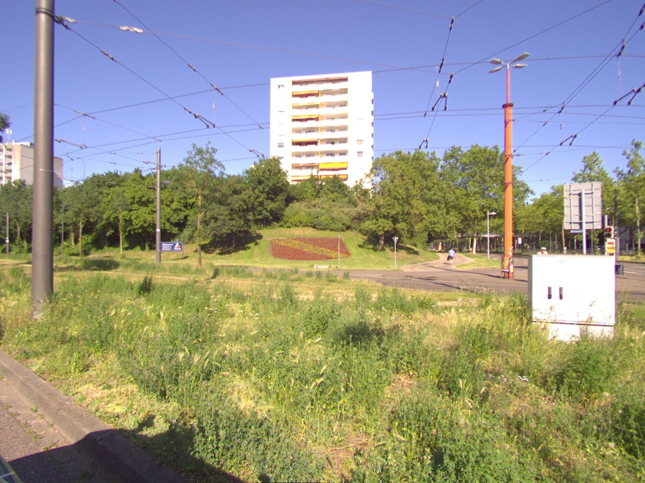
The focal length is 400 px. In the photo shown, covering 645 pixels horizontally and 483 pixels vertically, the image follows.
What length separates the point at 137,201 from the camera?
4997 cm

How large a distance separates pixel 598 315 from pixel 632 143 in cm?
5213

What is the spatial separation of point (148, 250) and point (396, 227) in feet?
110

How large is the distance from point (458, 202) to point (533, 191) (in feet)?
42.6

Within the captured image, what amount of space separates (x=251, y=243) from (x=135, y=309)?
41.5 metres

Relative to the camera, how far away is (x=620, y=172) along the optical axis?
160ft

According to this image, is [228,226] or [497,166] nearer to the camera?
[228,226]

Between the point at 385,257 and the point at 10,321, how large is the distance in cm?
4218

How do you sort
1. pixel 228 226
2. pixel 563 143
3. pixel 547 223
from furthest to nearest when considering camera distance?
pixel 547 223
pixel 228 226
pixel 563 143

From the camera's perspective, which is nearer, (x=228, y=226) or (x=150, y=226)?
(x=228, y=226)

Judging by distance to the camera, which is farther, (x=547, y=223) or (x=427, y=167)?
(x=547, y=223)

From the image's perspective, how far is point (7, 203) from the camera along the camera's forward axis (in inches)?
1899

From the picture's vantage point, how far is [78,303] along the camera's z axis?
22.9 ft

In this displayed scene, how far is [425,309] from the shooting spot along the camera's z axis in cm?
932

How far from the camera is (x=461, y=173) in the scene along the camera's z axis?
74.5m

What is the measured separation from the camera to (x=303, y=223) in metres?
54.0

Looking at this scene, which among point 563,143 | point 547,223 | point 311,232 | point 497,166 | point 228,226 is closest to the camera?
point 563,143

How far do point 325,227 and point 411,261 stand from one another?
12.3 m

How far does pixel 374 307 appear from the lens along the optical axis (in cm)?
910

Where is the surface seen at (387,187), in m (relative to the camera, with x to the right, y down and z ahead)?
(7.15, -5.82, 45.44)

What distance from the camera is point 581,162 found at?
5707 centimetres

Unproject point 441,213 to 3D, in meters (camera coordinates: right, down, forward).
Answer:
(20.17, -4.69, 70.54)

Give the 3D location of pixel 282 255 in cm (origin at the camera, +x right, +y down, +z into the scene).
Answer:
(-443, 154, 4438)
